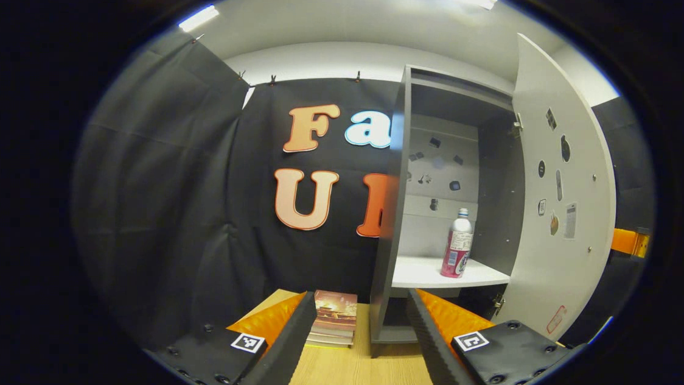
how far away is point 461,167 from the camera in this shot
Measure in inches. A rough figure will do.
It's roughly 24 in from the lens.
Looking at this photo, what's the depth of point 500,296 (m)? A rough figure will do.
Looks like 0.31 m.
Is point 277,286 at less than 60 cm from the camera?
No
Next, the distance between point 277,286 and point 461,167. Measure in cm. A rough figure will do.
Approximately 104 cm.
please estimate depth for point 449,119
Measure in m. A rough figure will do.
It's about 0.63 m away.
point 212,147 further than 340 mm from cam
Yes
